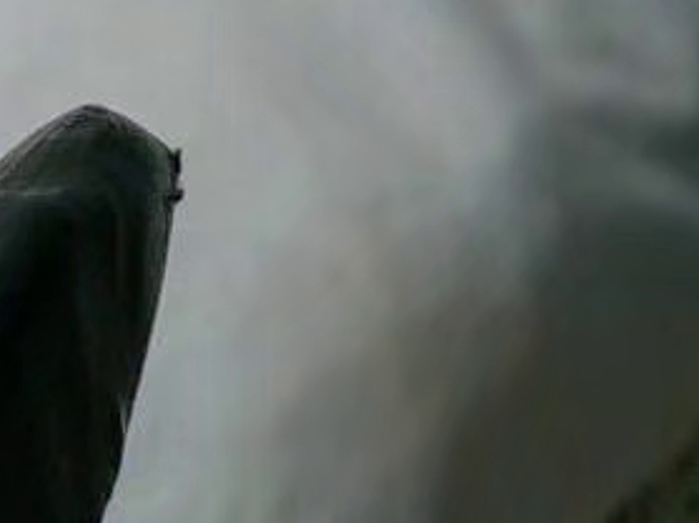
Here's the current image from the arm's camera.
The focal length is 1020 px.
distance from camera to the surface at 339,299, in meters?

0.164 meters

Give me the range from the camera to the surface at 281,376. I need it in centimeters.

15.9 centimeters

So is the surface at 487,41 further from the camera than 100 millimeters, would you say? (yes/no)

yes

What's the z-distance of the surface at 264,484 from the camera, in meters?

0.152 meters

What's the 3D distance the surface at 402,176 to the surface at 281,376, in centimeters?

4.1 centimeters

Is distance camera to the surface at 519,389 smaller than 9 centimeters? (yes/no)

no

